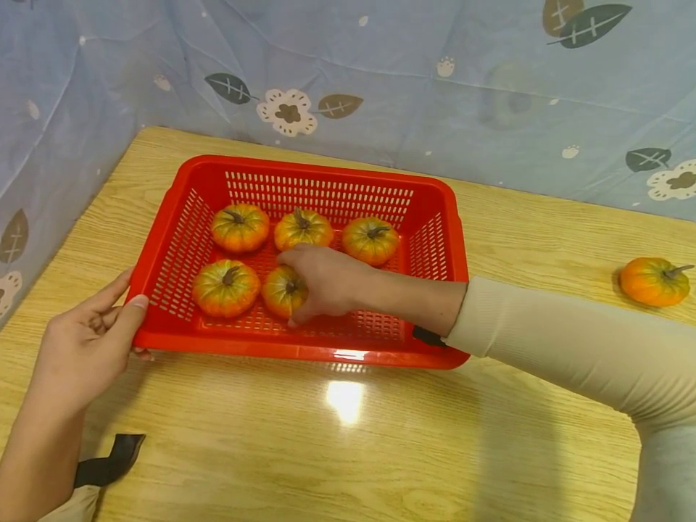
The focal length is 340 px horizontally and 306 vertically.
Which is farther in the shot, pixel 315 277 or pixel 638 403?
pixel 315 277

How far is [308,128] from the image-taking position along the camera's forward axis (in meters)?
0.539

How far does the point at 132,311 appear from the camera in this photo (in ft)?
1.011

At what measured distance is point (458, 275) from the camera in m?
0.378

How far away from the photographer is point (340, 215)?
49.5cm

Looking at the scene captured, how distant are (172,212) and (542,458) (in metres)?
0.524

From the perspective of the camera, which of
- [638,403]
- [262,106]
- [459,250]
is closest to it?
[638,403]

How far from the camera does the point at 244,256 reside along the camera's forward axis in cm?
46.3

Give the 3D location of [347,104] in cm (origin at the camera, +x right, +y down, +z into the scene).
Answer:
(-0.1, -25.2, 49.4)

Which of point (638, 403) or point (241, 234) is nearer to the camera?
point (638, 403)

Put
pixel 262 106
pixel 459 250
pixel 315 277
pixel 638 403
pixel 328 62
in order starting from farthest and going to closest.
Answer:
pixel 262 106
pixel 328 62
pixel 459 250
pixel 315 277
pixel 638 403

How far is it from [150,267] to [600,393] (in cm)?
40.0

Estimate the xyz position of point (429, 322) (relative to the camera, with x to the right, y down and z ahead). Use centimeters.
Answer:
(6.9, 5.8, 28.6)

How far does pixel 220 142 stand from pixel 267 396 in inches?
18.11

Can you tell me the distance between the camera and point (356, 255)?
0.447 meters

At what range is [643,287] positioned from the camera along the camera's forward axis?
48.2 cm

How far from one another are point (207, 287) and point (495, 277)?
397 millimetres

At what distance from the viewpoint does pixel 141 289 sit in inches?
13.01

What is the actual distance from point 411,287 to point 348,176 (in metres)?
0.219

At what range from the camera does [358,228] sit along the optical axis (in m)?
0.458

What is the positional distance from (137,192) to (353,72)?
0.373 meters

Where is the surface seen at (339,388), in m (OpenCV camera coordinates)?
(-0.011, 0.170, 0.404)

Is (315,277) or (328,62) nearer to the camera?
(315,277)
